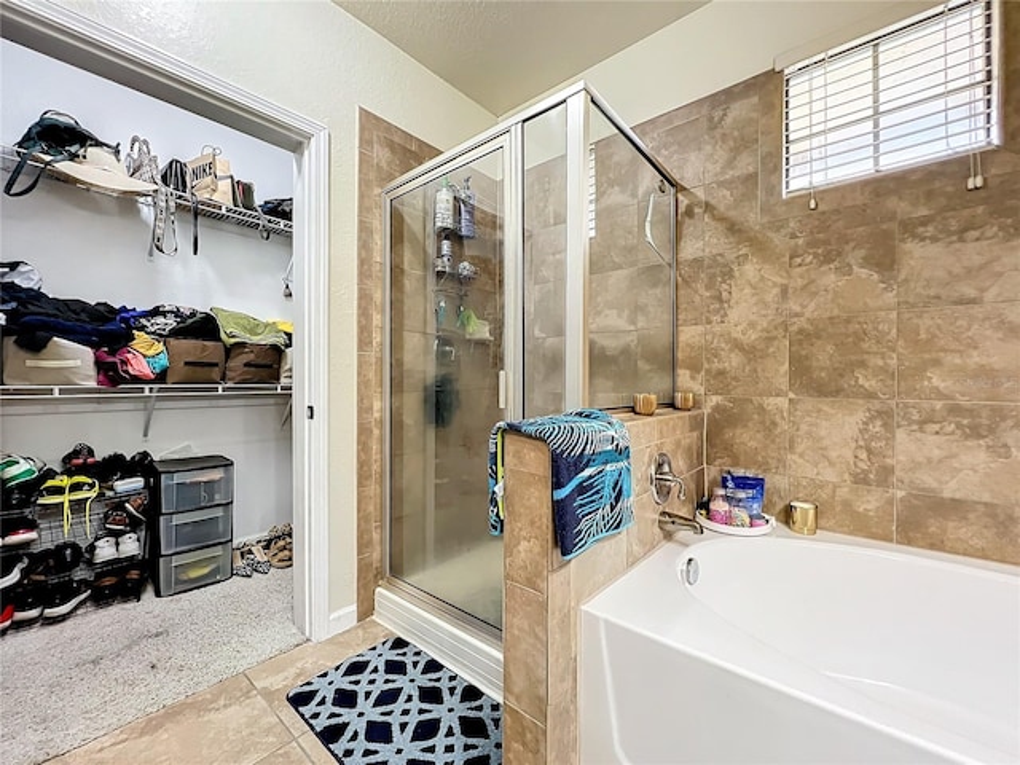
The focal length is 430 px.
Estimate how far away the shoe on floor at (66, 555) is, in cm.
192.0
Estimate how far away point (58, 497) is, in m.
1.92
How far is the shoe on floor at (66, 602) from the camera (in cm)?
187.5
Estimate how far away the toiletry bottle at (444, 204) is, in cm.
184.0
